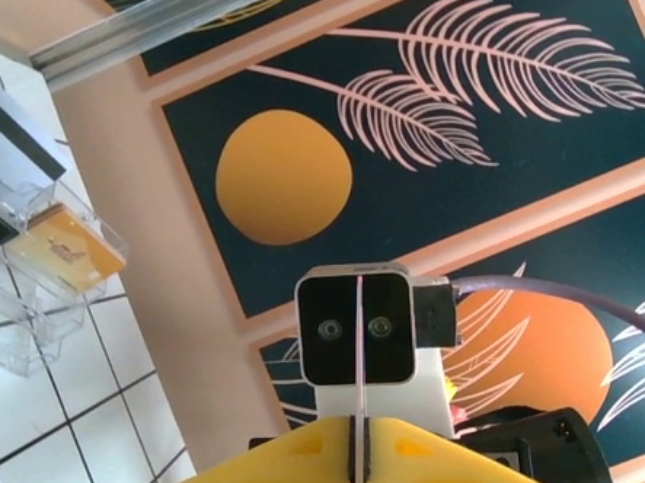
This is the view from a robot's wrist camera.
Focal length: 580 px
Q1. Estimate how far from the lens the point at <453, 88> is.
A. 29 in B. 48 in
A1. A. 29 in

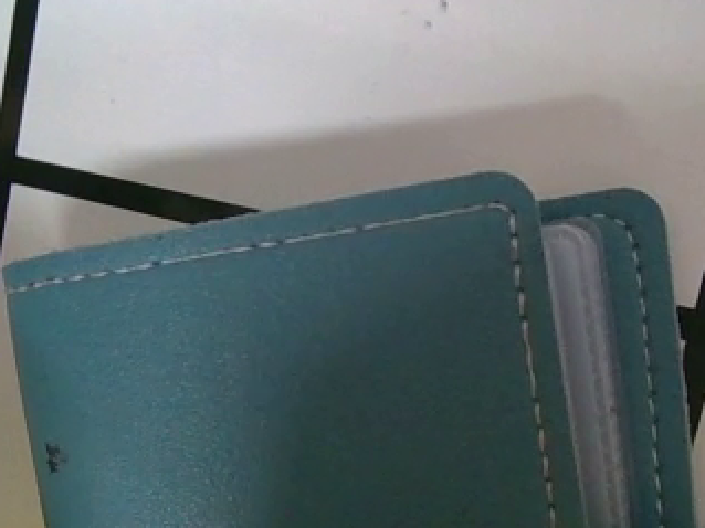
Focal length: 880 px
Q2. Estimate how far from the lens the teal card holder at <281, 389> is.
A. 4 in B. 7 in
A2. A. 4 in

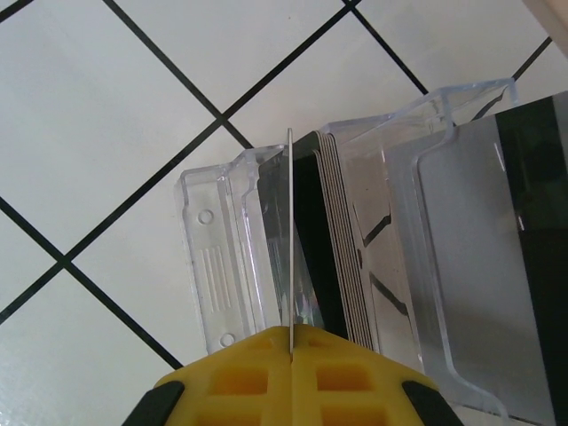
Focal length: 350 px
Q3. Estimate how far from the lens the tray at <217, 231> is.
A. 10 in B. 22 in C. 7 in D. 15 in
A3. C. 7 in

